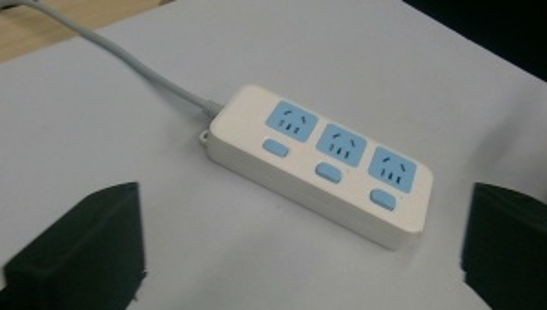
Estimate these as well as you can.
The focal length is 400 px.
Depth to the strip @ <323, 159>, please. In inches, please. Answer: 11.4
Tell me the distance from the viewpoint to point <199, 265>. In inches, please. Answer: 9.8
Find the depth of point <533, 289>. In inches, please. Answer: 2.8
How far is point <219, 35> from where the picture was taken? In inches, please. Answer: 16.1
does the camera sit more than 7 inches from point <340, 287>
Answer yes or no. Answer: Yes
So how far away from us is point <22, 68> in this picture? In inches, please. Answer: 12.8
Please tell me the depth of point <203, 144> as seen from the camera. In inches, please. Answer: 12.3
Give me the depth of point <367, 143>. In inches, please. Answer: 12.2
